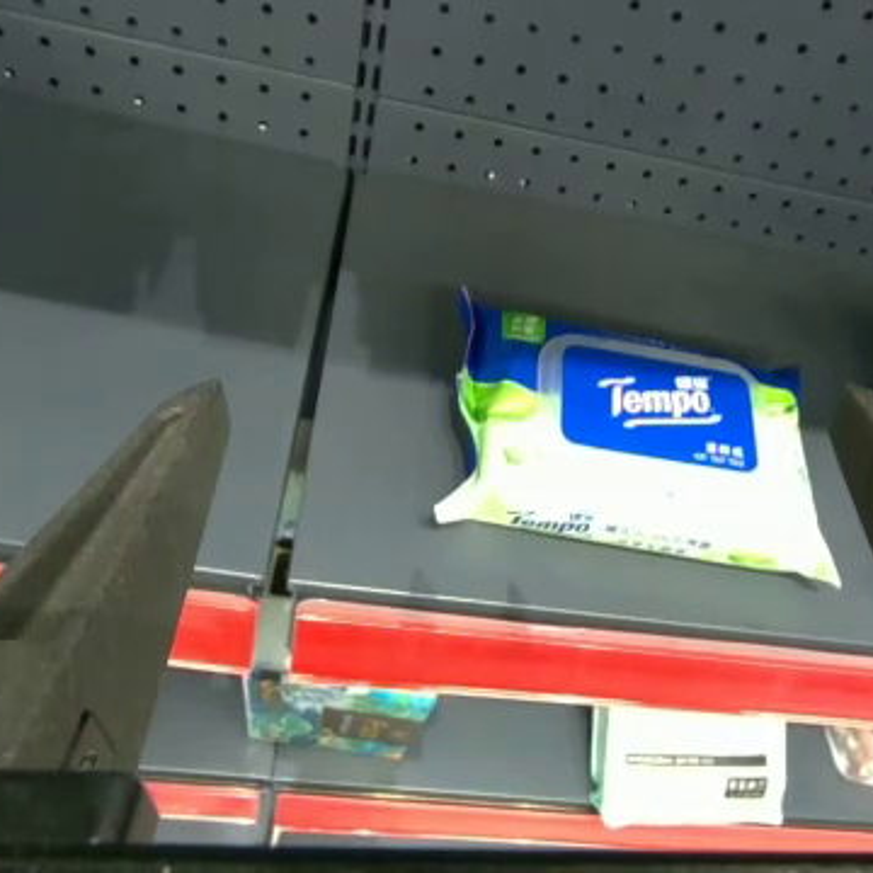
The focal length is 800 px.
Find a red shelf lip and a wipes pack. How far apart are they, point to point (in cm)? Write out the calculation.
Red shelf lip: pixel (389, 646), depth ≈ 35.0 cm
Wipes pack: pixel (638, 440), depth ≈ 37.2 cm
Offset across the image ≈ 14.7 cm
Depth offset = 37.2 - 35.0 = 2.2 cm
Distance = sqrt(offset across the image^2 + depth offset^2) = sqrt(14.7^2 + 2.2^2) = 14.9 cm
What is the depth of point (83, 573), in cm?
8.4
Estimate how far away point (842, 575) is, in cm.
41.3
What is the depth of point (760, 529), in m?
0.372
